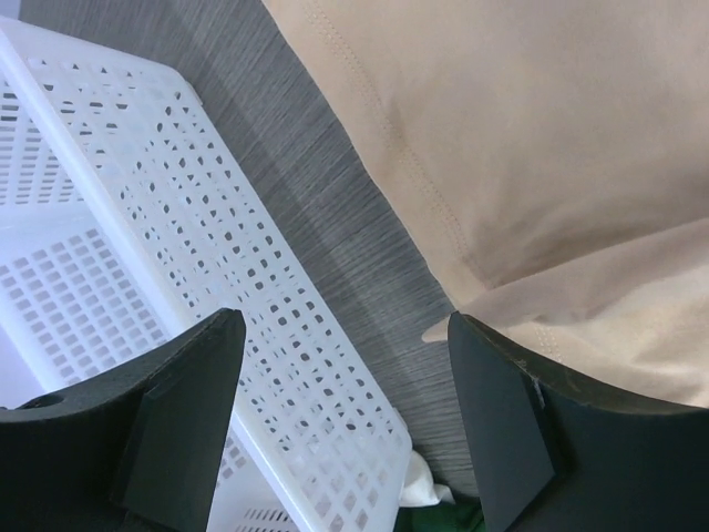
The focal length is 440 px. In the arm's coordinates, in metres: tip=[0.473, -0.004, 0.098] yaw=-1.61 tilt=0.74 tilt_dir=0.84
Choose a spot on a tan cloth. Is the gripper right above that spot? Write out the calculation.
Tan cloth: pixel (530, 135)
Where the gripper would land: (442, 250)
Offset right in the image ≈ 0.033 m
Offset up in the image ≈ 0.056 m
Image right, in the arm's axes = (cos(yaw), sin(yaw)) = (cos(-1.61), sin(-1.61)) = (-0.039, -0.999)
Image up, in the arm's axes = (-sin(yaw), cos(yaw)) = (0.999, -0.039)
Move = offset right · image right + offset up · image up = 0.033 · (-0.039, -0.999) + 0.056 · (0.999, -0.039) = (0.055, -0.035) m
New position = tip + move = (0.473, -0.004) + (0.055, -0.035) = (0.528, -0.039) m
Distance to move = √(0.055² + (-0.035)²) = 0.065 m
Lined up (within 0.02 m)? 0.065 ≥ 0.02, so no
